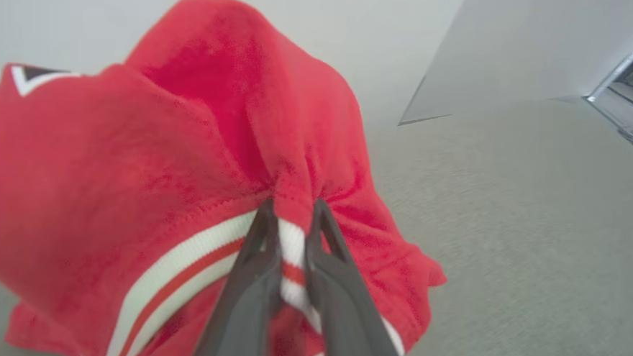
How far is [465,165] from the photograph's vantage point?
0.439 meters

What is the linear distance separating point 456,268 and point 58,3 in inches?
16.70

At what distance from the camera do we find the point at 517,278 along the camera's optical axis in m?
0.339

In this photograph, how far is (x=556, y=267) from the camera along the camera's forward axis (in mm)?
361

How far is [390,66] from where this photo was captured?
52.0 centimetres

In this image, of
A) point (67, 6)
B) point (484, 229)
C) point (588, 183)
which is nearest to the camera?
point (67, 6)

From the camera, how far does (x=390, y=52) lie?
0.500 metres

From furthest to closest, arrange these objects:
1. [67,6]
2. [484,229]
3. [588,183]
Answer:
[588,183] → [484,229] → [67,6]

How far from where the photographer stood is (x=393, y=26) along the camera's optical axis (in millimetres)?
464

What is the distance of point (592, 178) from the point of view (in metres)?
0.487

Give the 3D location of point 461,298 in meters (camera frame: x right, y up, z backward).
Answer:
(0.122, -0.102, -0.311)

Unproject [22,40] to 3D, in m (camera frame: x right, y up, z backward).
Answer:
(-0.265, 0.123, -0.289)

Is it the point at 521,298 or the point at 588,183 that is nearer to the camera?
the point at 521,298

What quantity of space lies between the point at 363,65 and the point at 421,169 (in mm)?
180

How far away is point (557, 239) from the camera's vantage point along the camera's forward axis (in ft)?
1.271

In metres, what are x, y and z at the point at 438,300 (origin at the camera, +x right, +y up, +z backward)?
(0.100, -0.101, -0.305)

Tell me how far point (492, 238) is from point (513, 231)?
0.032 m

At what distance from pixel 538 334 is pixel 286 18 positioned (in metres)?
0.389

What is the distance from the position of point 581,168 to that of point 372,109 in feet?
0.993

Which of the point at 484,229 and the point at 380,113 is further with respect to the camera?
the point at 380,113

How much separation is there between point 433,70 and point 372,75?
11.5 centimetres

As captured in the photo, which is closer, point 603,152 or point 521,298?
point 521,298

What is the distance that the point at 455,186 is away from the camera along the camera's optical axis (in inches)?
16.04
